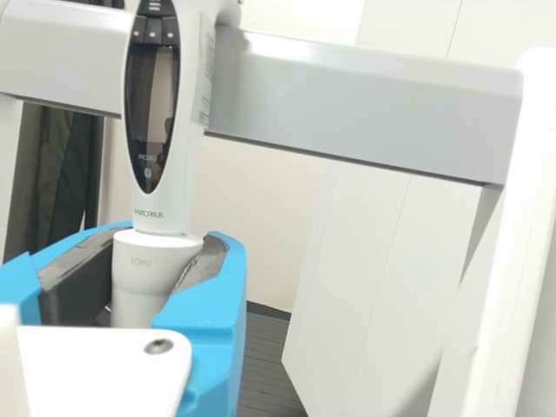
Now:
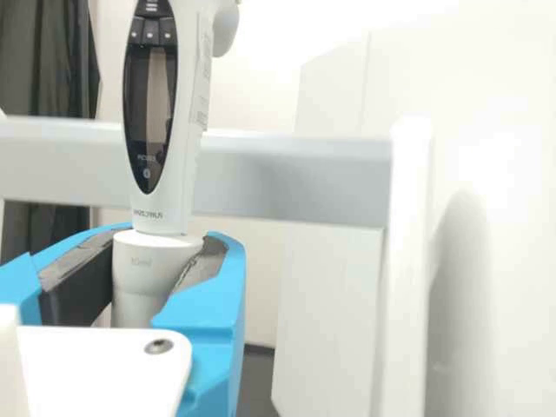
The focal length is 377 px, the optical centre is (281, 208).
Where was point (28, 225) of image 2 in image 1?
[38, 156]
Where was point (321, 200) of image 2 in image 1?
[420, 140]
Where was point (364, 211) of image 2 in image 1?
[476, 160]
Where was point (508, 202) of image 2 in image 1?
out of view
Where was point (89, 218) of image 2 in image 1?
[102, 156]
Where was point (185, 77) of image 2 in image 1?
moved
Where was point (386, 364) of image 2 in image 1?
[481, 350]
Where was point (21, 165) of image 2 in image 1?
[46, 56]
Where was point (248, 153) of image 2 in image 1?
[334, 70]
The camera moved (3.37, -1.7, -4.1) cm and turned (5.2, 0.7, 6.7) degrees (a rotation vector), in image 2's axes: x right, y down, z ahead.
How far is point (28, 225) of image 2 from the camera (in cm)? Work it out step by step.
Same point in image 1: (38, 156)
Lens distortion: small
With the camera's turn undone = (38, 156) rotated by (-5.2, -0.7, -6.7) degrees = (30, 219)
Parallax in y = 219 - 225 = -6 px, too small to triangulate
Depth by eye ≈ 104.5 cm
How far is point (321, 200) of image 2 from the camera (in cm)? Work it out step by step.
Same point in image 1: (420, 140)
Lens distortion: small
With the camera's turn undone = (420, 140) rotated by (-5.2, -0.7, -6.7) degrees = (406, 160)
Parallax in x = 406 - 321 = 85 px
Pixels from centre = 406 - 281 = 125 px
Depth = (focal length · move right - pixels from centre · move ahead) / parallax = (377 · 3.37 - 125 · (-4.1)) / 85 = (1270.49 - (-512.5)) / 85 = 1782.99 / 85 = 21.0 cm
